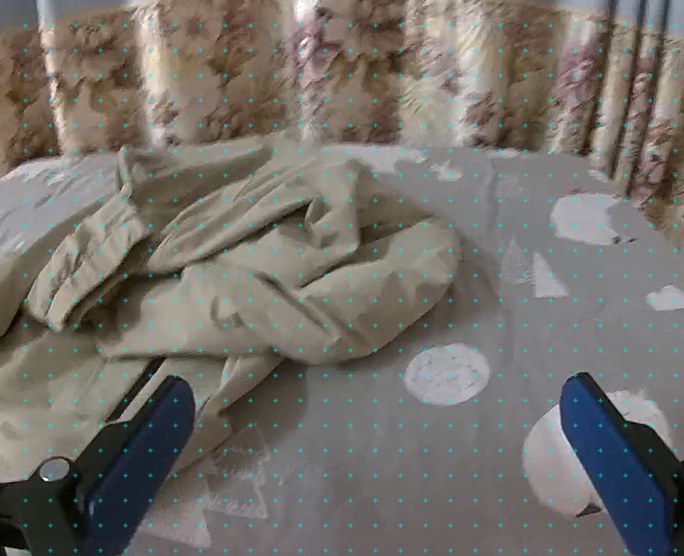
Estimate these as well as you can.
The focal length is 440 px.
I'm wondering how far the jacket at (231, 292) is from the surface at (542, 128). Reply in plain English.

~0.643 m

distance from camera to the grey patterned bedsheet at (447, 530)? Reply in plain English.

It's roughly 0.208 m from the lens.

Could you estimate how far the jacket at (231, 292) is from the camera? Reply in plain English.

It's roughly 0.281 m from the lens.

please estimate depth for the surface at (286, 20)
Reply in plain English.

Roughly 0.634 m.

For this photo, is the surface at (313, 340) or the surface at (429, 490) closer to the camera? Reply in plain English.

The surface at (429, 490).

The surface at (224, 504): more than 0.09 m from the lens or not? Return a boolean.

True

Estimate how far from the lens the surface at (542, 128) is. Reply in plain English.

It's 0.688 m away.

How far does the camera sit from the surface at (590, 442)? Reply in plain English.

Depth: 0.092 m.

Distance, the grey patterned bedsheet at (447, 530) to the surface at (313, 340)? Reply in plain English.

It comes to 0.139 m.

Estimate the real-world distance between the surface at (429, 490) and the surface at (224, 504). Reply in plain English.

~0.115 m

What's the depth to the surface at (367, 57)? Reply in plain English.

I'd estimate 0.662 m.

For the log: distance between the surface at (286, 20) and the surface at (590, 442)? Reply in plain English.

That's roughly 0.725 m.

